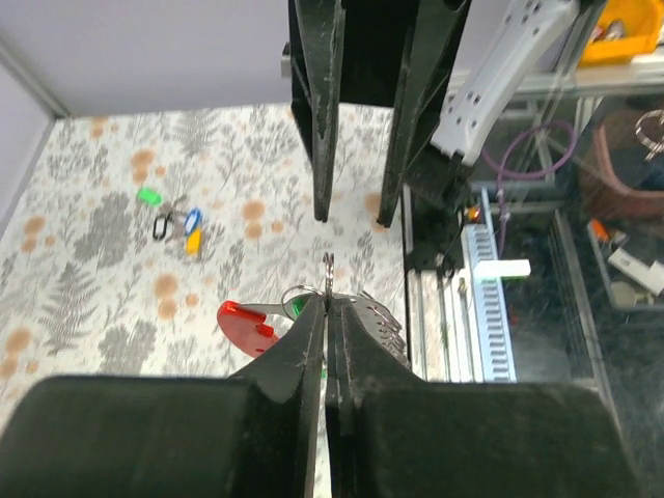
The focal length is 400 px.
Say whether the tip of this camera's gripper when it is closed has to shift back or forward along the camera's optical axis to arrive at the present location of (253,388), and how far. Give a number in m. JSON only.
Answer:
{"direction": "back", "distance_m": 0.114}

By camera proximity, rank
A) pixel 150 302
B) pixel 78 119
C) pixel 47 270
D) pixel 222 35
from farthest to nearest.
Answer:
pixel 78 119 > pixel 222 35 > pixel 47 270 > pixel 150 302

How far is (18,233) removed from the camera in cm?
71.1

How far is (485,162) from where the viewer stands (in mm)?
669

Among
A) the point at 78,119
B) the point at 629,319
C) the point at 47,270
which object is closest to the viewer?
the point at 629,319

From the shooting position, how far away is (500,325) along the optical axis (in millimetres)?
540

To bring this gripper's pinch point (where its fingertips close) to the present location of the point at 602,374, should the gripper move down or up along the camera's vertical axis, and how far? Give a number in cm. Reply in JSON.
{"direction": "down", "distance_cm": 13.1}

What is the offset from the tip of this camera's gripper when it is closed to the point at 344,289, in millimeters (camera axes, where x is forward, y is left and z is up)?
(440, -19, -33)

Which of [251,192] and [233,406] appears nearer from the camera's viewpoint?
[233,406]

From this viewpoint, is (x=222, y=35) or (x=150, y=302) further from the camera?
(x=222, y=35)

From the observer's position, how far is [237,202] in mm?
684

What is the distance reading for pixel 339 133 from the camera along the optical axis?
0.728 m

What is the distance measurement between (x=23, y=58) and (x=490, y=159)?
2.916 feet

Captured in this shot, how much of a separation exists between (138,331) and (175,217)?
0.652ft

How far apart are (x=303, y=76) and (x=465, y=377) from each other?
0.453 meters

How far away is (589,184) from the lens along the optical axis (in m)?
0.623

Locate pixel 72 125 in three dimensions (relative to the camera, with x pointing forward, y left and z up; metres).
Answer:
(0.827, 0.544, 0.269)

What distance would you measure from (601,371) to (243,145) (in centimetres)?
65.7

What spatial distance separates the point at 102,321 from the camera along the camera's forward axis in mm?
611

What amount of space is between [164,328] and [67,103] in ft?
1.982

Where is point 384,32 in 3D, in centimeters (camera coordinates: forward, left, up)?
(17.1, -2.1, 9.5)

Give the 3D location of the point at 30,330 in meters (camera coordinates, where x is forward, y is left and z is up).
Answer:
(0.618, 0.471, -0.118)

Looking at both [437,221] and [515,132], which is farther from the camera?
[515,132]

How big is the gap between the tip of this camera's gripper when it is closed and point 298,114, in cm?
9.5

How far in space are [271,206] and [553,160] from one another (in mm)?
469

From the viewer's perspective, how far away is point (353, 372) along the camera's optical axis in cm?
7.8

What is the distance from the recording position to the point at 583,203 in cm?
61.0
